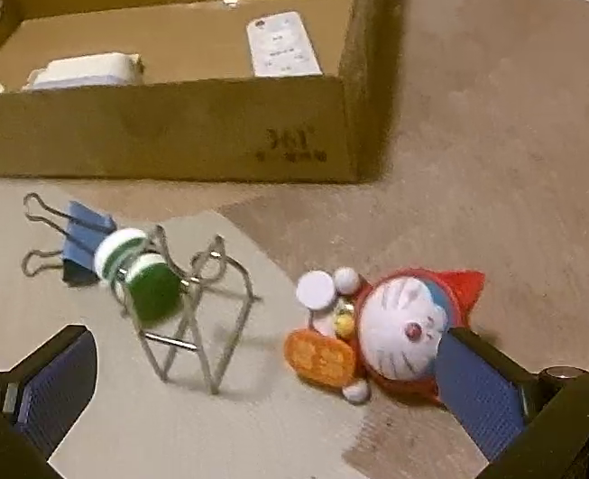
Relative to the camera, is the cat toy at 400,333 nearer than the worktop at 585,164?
Yes.
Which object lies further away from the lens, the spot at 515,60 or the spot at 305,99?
The spot at 515,60.
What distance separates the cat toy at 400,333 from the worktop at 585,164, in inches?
About 6.5 inches.
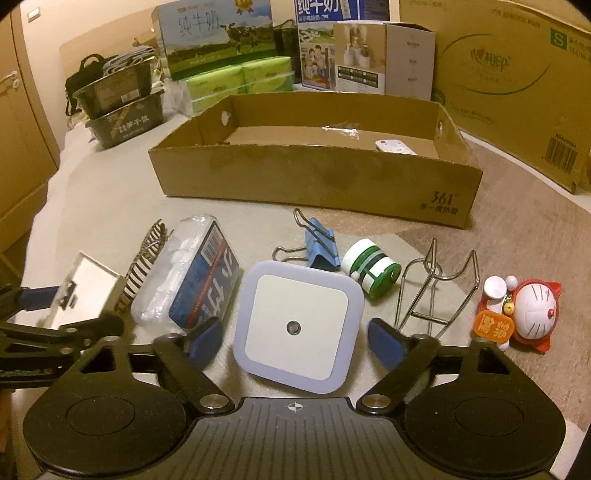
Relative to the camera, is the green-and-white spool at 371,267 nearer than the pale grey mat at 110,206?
Yes.
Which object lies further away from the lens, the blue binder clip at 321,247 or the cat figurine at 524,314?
The blue binder clip.
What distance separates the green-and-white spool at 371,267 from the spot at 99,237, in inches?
About 11.8 inches.
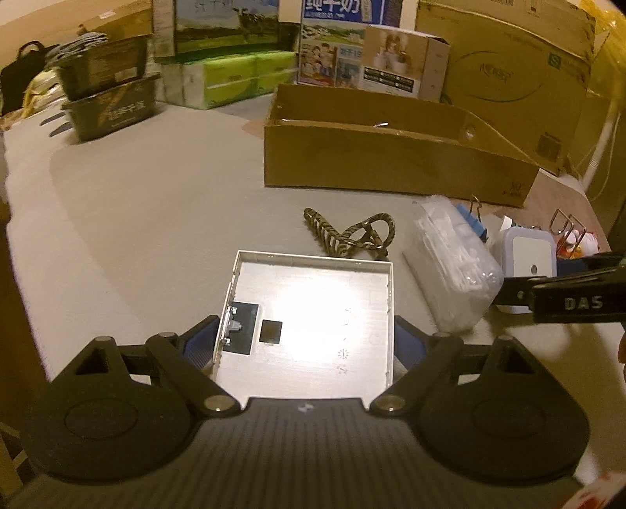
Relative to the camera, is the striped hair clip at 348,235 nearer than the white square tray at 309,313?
No.
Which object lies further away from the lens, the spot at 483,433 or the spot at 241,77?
The spot at 241,77.
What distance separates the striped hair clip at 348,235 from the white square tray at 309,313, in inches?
About 3.3 inches.
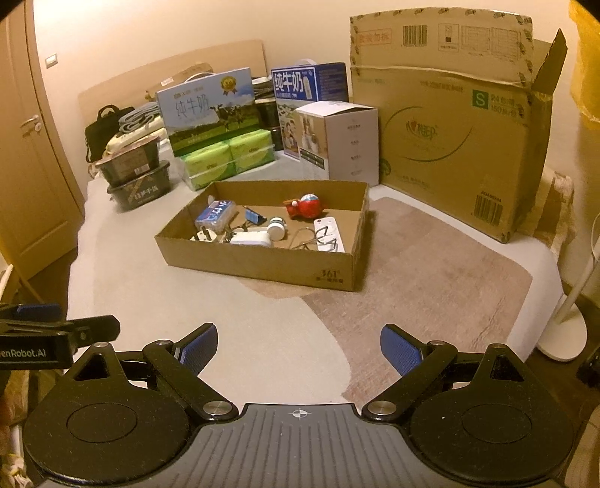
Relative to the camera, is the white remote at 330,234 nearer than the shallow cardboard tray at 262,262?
No.
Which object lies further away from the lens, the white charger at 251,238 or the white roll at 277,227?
The white roll.
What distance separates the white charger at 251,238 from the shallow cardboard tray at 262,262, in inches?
About 1.5 inches.
